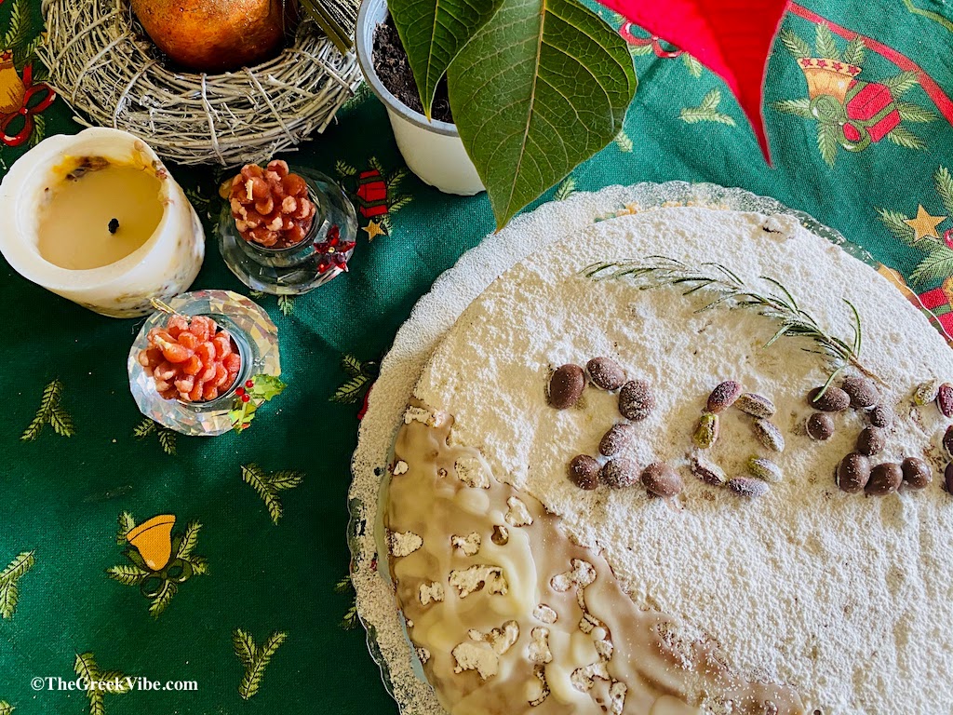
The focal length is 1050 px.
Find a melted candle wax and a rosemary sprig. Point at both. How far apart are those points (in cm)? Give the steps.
Melted candle wax: at (100, 216), depth ≈ 44.9 cm
Rosemary sprig: at (743, 299), depth ≈ 41.0 cm
Gap in the image plane ≈ 26.8 cm
Depth gap = 44.9 - 41.0 = 3.9 cm
Distance = √(gap in the image plane² + depth gap²) = √(26.8² + 3.9²) = 27.1 cm
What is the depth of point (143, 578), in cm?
45.4
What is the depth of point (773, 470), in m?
0.395
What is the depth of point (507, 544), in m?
0.386
